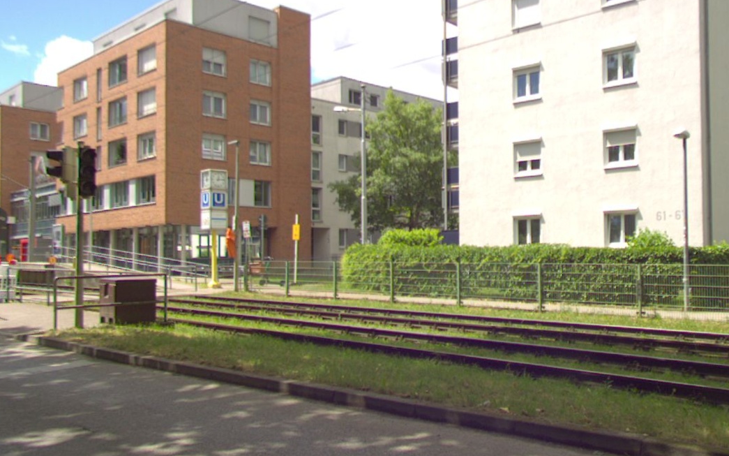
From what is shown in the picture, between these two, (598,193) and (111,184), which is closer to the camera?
(598,193)

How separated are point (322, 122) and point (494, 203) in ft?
101

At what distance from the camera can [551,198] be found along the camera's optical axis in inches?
974

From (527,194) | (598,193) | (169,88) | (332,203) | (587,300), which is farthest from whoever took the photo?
(332,203)

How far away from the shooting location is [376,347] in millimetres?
10614

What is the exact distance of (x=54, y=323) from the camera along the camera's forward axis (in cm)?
1389

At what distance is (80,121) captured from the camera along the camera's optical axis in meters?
56.7

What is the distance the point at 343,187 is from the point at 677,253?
113ft

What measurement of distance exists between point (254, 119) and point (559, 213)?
30489 millimetres

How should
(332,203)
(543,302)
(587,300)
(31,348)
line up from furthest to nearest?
(332,203) > (587,300) > (543,302) > (31,348)

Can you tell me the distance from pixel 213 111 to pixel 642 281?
37.7 meters

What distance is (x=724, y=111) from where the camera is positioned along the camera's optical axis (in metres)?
22.7

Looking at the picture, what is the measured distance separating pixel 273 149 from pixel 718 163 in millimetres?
34178

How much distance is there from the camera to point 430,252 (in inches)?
813

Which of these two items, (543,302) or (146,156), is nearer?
(543,302)

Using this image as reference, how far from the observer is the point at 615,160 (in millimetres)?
23502

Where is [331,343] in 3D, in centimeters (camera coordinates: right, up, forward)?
(-51, -179, 1129)

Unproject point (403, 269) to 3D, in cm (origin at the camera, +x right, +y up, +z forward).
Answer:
(123, -125, 2150)

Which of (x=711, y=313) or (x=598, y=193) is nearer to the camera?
(x=711, y=313)

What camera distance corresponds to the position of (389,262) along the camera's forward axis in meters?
19.3

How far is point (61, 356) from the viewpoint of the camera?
992 centimetres

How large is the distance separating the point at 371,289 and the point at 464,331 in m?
10.2

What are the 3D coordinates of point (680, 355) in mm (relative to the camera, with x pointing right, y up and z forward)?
(4548, -1780, 9535)
